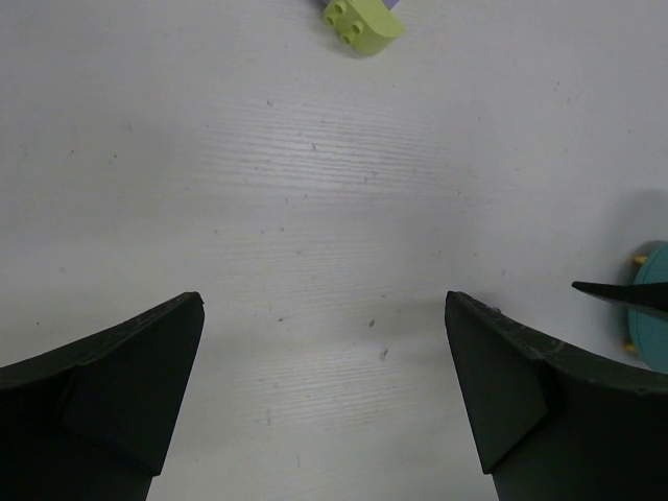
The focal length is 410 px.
(1) If the gripper travels 2.3 inches the way it's pointing, do its fingertips pass the point level with the round teal bowl @ column 648, row 331?
Solution: No
(2) In the camera view, which way is the round teal bowl @ column 648, row 331 from the pale green lego @ column 365, row 25: left or right?
Solution: right
(3) Considering only the image's vertical axis, to reach the round teal bowl @ column 648, row 331, which way does the pale green lego @ column 365, row 25 need to move?
Solution: down
(4) Picture the gripper moving 4 inches forward the way it points: would its fingertips end up short of the pale green lego @ column 365, row 25?
Solution: Yes
